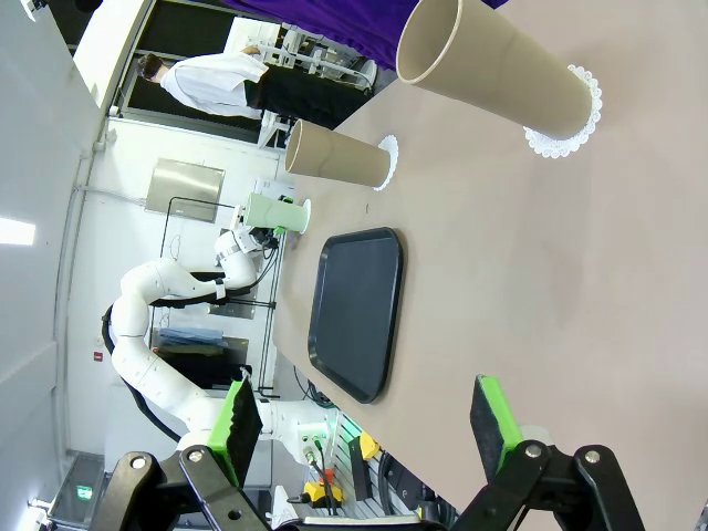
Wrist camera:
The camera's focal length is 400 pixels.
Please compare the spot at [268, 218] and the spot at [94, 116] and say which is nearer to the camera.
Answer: spot at [268, 218]
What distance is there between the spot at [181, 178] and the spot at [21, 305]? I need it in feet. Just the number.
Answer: 7.4
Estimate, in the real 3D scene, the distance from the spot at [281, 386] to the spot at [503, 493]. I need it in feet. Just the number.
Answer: 14.0
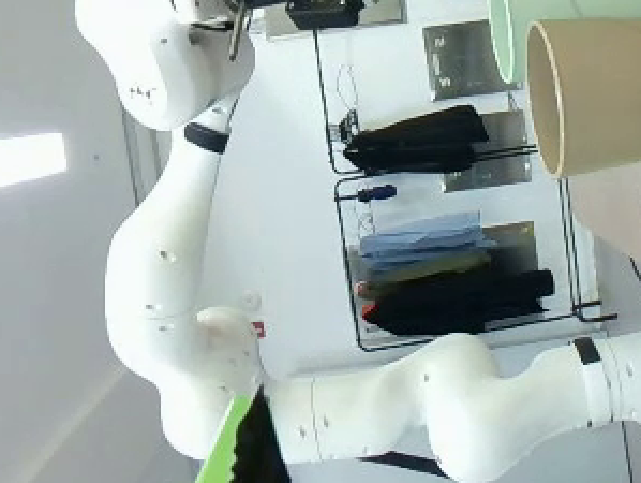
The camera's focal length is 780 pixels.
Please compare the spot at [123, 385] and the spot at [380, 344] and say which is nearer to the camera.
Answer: spot at [123, 385]
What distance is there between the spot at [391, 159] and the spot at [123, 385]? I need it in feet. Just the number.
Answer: 5.9
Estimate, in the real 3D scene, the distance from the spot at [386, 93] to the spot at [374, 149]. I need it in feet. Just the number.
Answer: 1.4
